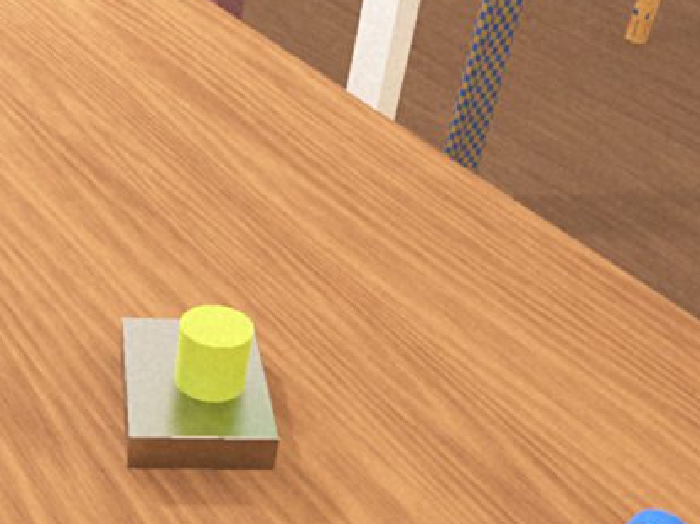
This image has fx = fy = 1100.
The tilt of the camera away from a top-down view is 60°.
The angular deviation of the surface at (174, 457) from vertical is 0°.
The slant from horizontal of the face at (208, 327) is 0°.
